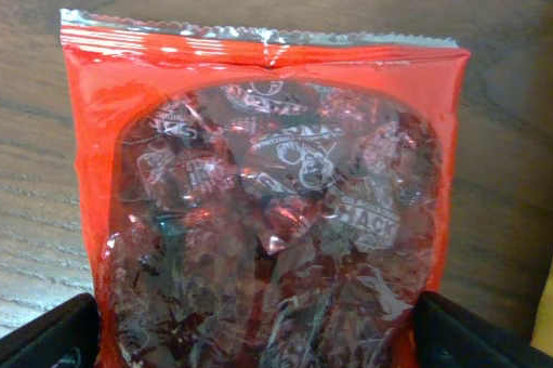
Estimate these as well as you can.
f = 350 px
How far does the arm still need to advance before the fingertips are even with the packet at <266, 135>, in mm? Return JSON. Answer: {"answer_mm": 8}
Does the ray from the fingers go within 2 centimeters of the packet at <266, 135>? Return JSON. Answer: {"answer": false}
